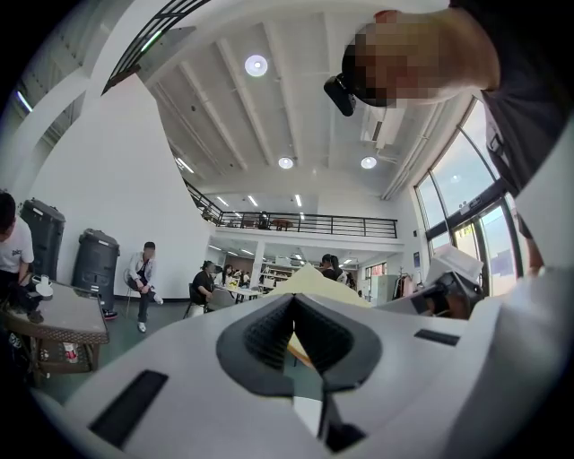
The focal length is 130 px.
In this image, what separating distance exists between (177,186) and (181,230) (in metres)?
1.004

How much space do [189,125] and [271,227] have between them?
225.19 inches

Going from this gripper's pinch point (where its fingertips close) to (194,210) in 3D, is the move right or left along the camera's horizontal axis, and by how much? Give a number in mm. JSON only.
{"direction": "left", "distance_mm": 2427}

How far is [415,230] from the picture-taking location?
329.2cm

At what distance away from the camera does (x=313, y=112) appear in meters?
3.746

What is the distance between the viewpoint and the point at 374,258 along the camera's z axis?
6.519m

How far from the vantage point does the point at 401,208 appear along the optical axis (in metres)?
4.208

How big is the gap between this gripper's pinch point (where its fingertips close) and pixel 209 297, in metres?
2.461

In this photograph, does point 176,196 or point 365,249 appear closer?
point 176,196

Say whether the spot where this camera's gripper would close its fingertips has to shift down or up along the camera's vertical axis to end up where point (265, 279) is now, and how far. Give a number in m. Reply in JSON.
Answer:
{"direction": "down", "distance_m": 1.805}

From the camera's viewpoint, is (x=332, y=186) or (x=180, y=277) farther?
(x=332, y=186)

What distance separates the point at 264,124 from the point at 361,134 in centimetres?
358.5

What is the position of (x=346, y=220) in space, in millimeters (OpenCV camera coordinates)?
(2256, -329, 5090)

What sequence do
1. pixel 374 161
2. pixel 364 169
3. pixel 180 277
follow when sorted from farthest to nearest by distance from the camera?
pixel 364 169 > pixel 374 161 > pixel 180 277

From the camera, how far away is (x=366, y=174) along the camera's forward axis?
218.17 inches

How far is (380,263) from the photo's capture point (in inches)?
235.32

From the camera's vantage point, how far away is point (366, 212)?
5.022m

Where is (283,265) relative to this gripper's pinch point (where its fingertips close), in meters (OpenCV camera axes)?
(-0.208, 1.310, 4.697)

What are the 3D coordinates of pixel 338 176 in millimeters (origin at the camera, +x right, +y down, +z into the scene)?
(2215, -2361, 5676)

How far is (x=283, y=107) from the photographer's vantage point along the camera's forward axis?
375.5 centimetres

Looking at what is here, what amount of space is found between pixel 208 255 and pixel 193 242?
562.3cm

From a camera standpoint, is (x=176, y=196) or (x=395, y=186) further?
(x=395, y=186)

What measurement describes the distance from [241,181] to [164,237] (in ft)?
17.179

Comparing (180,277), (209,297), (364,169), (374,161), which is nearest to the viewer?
(209,297)

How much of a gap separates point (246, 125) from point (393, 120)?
5.048 m

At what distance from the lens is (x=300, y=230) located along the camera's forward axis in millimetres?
5591

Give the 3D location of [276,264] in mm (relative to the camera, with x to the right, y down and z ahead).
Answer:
(-459, 1327, 4790)
